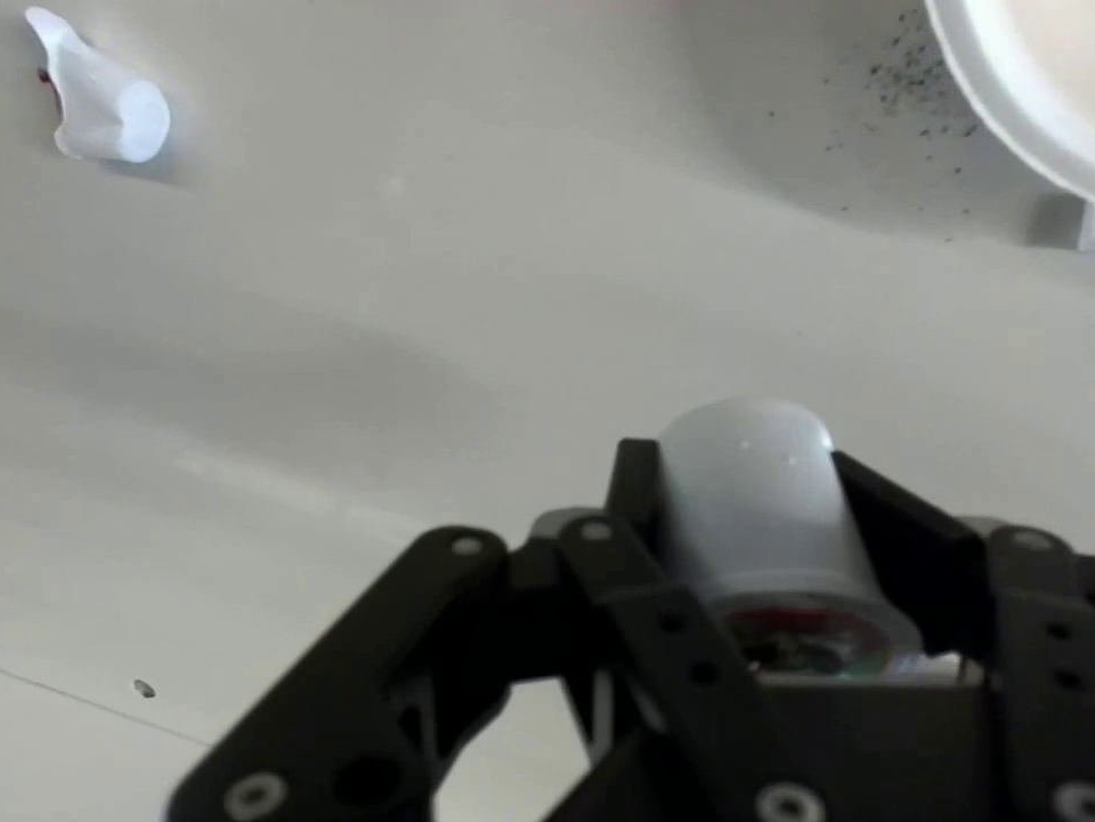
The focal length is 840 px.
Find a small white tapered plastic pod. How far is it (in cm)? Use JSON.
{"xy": [754, 508], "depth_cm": 14.0}
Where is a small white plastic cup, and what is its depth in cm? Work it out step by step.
Position in the image: (108, 110)
Edge pixels: (53, 137), (110, 57)
Span in the image = sqrt((110 - 53)**2 + (137 - 57)**2) = 98 px
True span ~ 3.4 cm
Depth = focal length * true span / span in the image = 840 * 3.4 / 98 = 29.1 cm
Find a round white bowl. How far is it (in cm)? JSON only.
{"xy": [1055, 150], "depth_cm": 18.2}
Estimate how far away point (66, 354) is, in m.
0.35
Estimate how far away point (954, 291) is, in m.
0.26
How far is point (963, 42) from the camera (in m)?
0.18
